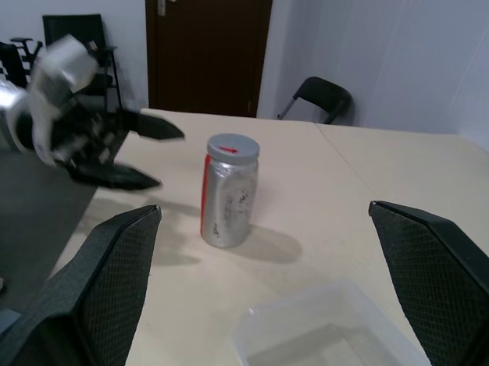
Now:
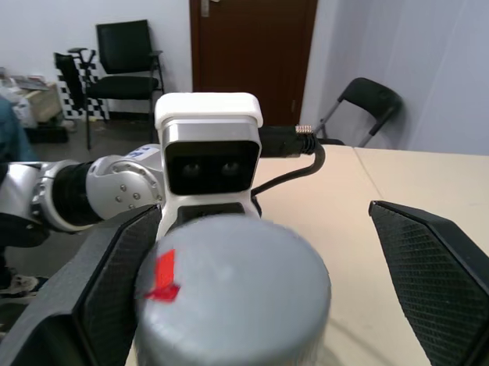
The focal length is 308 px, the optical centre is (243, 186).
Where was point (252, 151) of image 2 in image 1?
moved
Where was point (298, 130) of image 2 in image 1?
moved
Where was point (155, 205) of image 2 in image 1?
on the gripper
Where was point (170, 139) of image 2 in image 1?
moved
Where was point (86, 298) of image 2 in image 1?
on the gripper
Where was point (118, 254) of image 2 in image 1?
on the gripper
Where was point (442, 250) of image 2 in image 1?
on the gripper
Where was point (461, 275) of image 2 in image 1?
on the gripper
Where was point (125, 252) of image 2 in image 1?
on the gripper
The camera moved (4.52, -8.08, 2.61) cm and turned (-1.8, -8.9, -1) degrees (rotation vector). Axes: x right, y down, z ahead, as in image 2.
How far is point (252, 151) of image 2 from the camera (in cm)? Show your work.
Match in image 1: it moved, so can't triangulate
Depth by eye ≈ 13.4 cm
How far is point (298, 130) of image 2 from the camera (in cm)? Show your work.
Match in image 1: it moved, so can't triangulate
Depth by eye ≈ 17.0 cm
